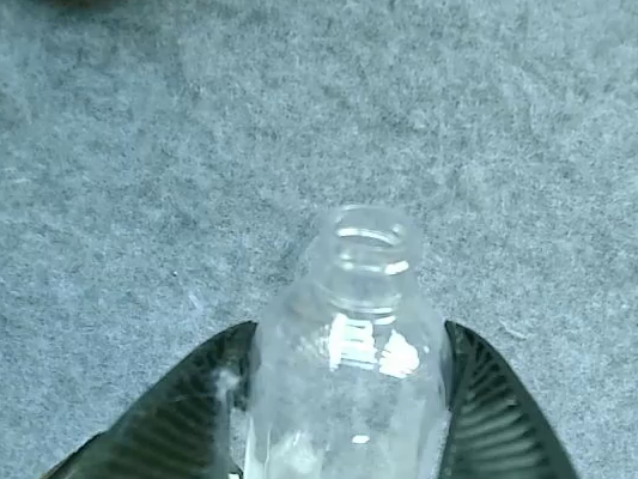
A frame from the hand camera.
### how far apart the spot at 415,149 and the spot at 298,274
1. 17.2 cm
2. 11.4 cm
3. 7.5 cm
3

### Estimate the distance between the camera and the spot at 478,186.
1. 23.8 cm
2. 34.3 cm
1

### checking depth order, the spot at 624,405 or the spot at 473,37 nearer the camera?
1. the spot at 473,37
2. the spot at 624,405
1

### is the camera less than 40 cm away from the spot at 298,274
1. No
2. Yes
2

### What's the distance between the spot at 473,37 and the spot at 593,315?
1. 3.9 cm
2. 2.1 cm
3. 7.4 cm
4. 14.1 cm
4

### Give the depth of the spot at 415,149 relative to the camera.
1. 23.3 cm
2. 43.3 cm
1

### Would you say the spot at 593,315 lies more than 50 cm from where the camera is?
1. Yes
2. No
2

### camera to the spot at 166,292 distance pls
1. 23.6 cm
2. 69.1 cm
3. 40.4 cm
1

